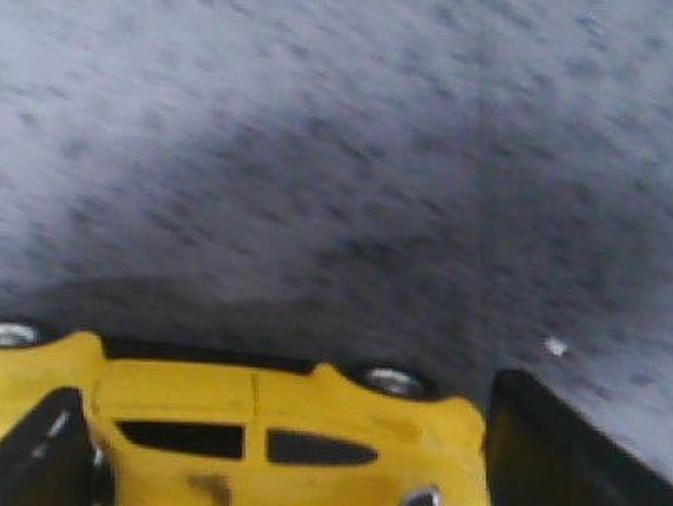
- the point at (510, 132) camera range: 157 mm
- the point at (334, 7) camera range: 147 mm
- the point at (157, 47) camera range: 144 mm
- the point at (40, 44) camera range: 140 mm
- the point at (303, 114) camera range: 150 mm
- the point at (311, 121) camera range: 151 mm
